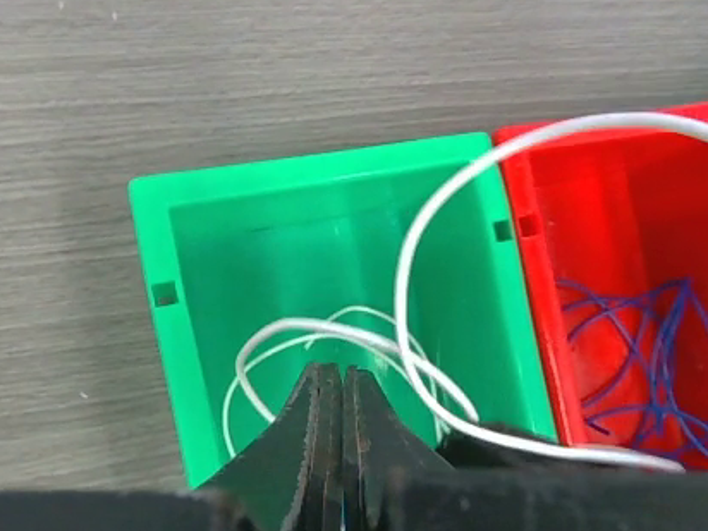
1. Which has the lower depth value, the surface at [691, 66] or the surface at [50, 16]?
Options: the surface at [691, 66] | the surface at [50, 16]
the surface at [50, 16]
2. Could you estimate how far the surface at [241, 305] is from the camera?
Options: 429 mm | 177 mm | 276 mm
276 mm
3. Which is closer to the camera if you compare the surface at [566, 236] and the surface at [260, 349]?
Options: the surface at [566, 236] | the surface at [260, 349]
the surface at [260, 349]
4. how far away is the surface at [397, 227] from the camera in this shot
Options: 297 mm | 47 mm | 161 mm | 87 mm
297 mm
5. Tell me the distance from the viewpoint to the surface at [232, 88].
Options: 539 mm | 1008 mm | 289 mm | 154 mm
289 mm
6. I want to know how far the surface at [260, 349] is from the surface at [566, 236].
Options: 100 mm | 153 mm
153 mm
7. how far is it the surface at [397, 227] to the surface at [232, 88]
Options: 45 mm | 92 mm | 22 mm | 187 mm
92 mm
